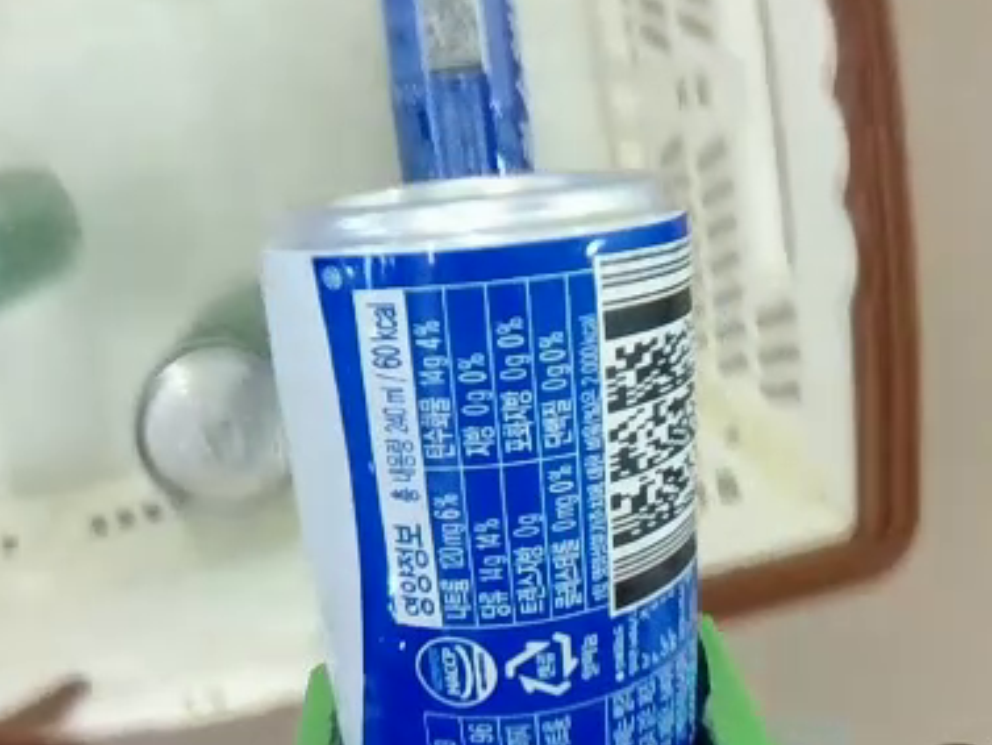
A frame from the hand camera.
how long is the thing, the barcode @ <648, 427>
40 mm.
